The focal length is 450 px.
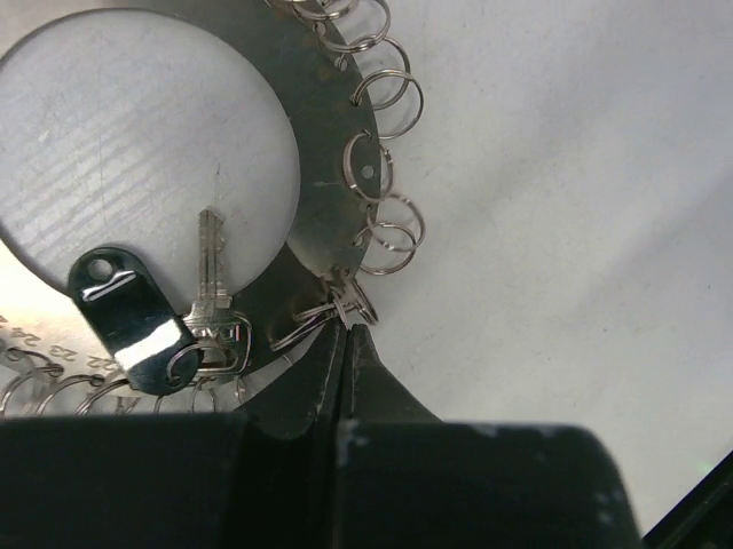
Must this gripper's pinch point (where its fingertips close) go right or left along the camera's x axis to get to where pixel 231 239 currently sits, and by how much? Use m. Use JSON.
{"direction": "left", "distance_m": 0.038}

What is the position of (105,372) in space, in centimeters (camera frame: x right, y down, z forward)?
(-8.5, 3.0, 14.7)

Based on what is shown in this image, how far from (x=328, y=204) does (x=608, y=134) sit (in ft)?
0.403

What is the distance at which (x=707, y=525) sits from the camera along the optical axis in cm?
28.1

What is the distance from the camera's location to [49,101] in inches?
4.76

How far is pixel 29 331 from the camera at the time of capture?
134 mm

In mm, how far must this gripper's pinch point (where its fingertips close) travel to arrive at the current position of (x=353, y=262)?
25

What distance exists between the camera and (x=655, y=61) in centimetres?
18.3

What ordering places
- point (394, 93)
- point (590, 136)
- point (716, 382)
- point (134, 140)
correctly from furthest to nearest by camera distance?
point (716, 382) → point (590, 136) → point (394, 93) → point (134, 140)

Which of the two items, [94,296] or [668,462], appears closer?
[94,296]

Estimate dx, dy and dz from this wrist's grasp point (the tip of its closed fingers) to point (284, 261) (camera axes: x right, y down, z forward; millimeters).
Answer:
(-22, -23, 3)

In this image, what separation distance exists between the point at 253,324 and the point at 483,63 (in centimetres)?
12.2

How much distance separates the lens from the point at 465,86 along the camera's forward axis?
159 millimetres

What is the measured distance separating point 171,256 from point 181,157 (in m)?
0.031

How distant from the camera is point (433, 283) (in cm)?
17.4

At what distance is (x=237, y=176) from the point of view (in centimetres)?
14.1

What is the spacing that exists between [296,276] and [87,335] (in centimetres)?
6.8

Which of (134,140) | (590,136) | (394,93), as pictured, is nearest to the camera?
(134,140)

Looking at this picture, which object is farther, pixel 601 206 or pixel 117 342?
pixel 601 206

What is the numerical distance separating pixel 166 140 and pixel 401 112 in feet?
0.249

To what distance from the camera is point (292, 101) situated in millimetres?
141

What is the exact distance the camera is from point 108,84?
0.408 feet

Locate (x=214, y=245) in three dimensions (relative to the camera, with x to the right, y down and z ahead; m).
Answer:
(-0.048, -0.011, 0.144)

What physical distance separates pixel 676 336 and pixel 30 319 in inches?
11.00

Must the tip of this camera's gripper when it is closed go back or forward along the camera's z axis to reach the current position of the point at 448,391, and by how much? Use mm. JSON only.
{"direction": "forward", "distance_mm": 41}

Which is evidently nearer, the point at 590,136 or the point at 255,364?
the point at 255,364

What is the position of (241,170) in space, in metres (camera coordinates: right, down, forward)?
(-0.039, -0.034, 0.141)
